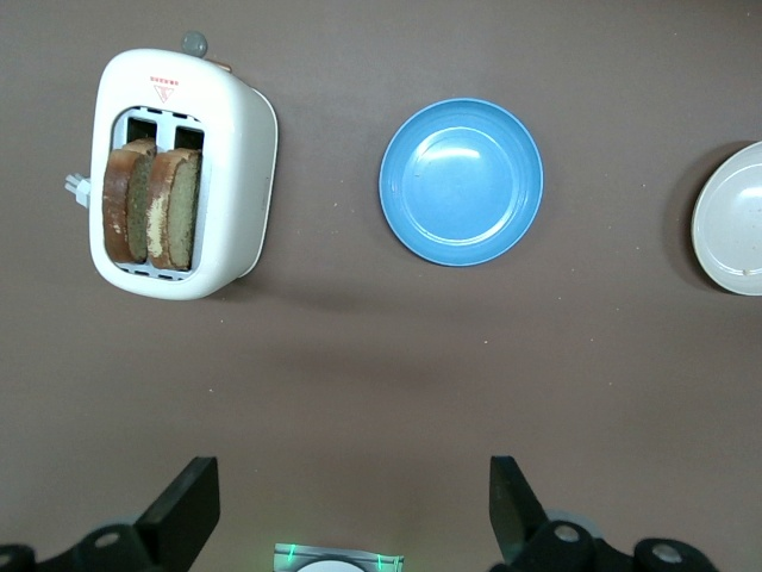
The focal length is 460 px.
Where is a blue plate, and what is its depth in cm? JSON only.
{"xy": [461, 181], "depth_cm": 57.1}
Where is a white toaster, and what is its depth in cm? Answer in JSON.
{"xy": [232, 154], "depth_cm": 41.3}
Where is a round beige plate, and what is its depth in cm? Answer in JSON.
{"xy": [736, 219], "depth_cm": 59.7}
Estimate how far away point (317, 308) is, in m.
0.608
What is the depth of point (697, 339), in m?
0.640
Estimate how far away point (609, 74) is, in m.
0.558
